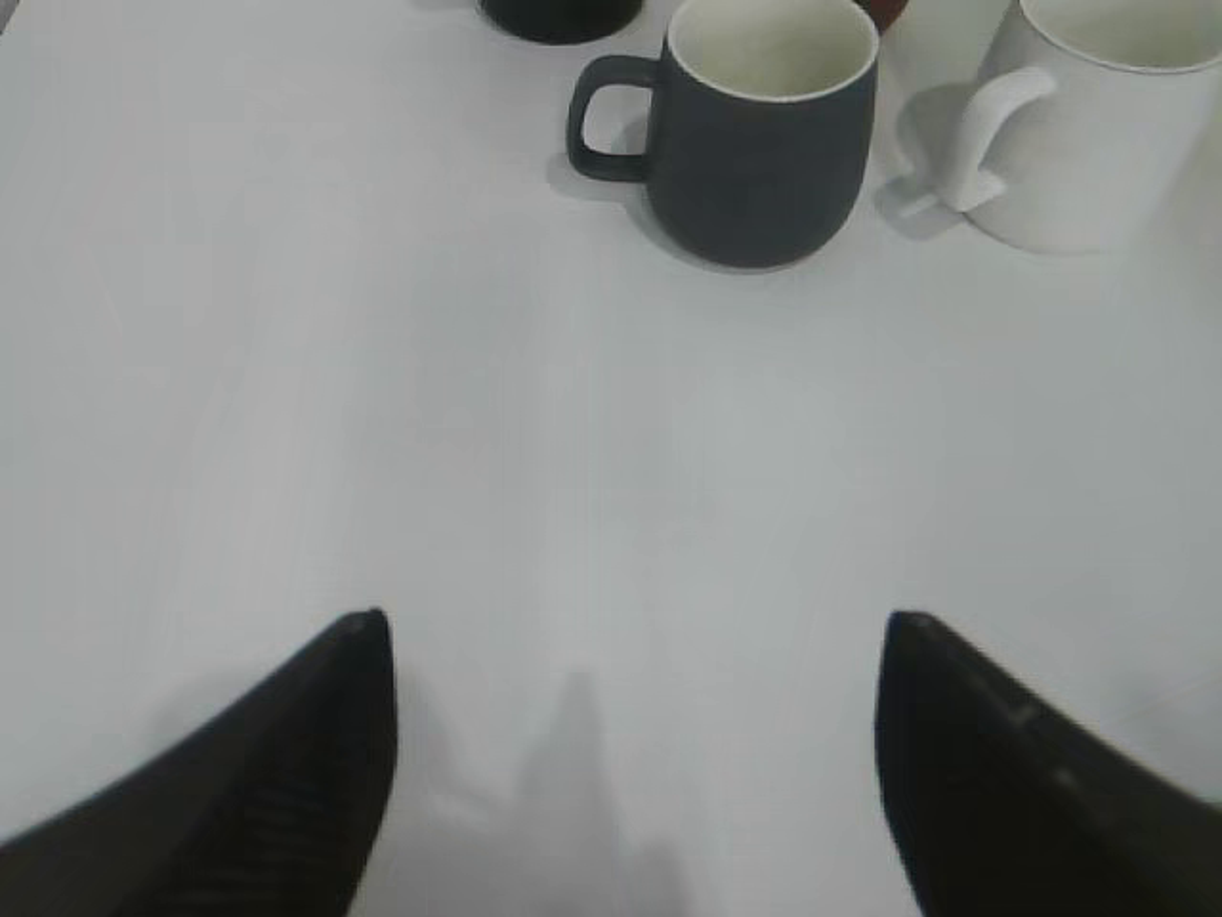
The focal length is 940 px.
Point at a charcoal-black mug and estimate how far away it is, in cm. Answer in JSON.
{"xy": [749, 167], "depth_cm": 33.5}
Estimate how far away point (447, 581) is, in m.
0.30
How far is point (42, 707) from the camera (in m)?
0.28
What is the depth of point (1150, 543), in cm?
31.3
